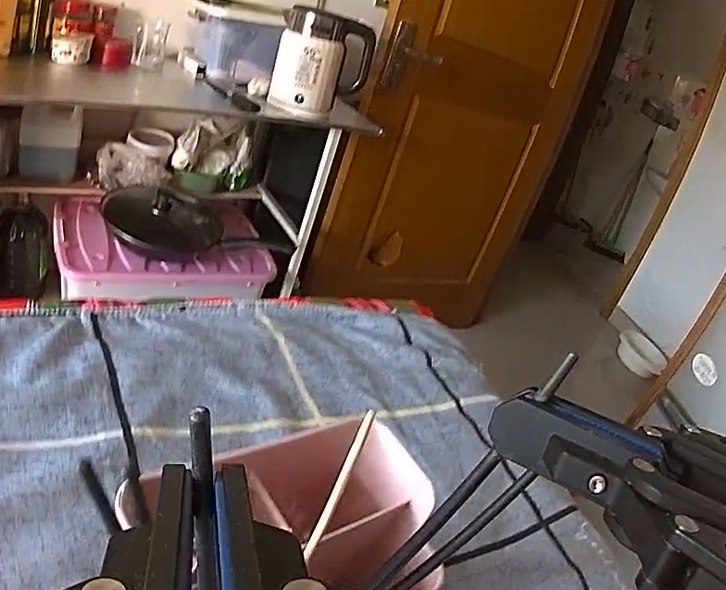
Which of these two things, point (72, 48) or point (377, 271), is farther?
point (377, 271)

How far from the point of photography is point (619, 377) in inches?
94.84

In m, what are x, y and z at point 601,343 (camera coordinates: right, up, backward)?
(1.190, -0.210, -2.629)

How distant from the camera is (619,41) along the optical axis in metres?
2.880

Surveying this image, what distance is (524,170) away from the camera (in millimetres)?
1826

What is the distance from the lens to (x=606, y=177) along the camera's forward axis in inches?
139.60

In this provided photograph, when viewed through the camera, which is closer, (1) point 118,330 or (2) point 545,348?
(1) point 118,330

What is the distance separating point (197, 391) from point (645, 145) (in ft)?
13.158

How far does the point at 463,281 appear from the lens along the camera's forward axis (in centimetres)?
201.3

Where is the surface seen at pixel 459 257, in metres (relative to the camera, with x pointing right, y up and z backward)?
(0.333, 0.129, -1.926)

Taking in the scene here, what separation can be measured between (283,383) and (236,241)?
842mm

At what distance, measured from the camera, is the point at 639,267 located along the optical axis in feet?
9.024

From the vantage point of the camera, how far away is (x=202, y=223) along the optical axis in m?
1.323

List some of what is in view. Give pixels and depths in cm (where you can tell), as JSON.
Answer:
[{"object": "pink box", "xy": [159, 270], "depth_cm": 124.2}, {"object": "steel shelf", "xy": [105, 94], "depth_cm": 101.1}, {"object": "pink utensil holder", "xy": [385, 471], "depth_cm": 29.5}, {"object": "black chopstick", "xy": [201, 430]}, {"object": "wooden door", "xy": [491, 56], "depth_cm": 148.4}]

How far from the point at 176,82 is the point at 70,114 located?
29.1 centimetres

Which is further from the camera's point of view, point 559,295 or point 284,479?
point 559,295

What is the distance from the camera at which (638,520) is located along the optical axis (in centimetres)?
12.2

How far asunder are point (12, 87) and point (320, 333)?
2.747 ft
